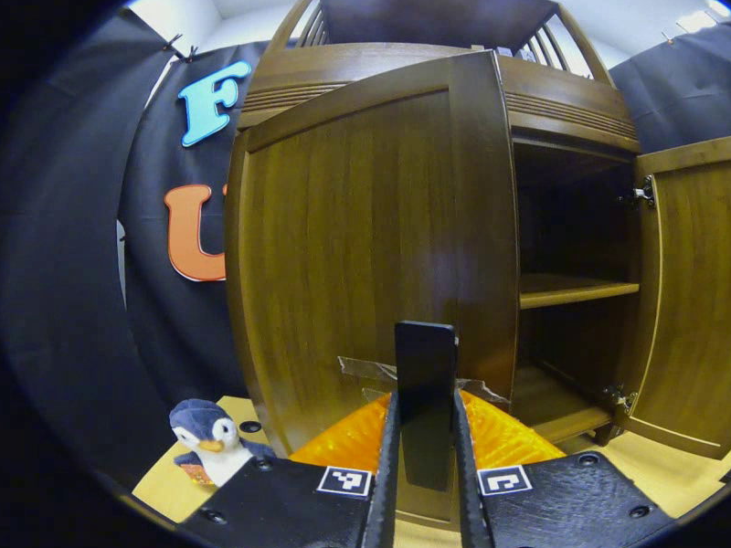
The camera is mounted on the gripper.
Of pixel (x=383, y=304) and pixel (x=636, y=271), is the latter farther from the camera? Yes.
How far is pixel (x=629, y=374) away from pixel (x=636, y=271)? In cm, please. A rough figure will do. 18 cm.
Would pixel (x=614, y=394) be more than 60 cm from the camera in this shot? No.
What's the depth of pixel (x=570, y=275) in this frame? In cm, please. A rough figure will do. 43 cm.
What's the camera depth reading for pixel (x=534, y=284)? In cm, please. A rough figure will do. 37 cm.
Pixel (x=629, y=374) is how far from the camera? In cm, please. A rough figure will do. 28 cm.
